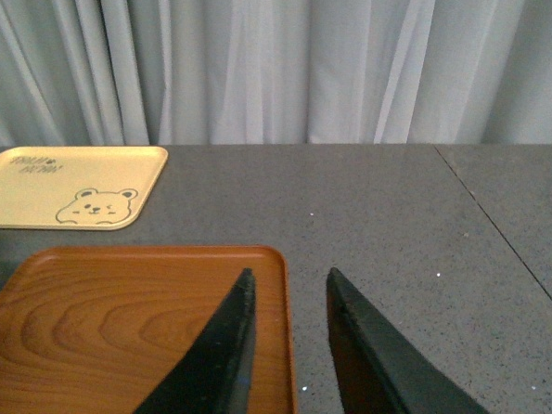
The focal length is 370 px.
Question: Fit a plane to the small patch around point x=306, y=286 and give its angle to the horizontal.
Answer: 0 deg

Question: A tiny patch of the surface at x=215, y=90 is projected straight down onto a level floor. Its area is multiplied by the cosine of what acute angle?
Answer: 88 deg

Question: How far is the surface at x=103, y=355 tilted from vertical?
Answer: 87 deg

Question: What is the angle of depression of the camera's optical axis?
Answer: 36 deg

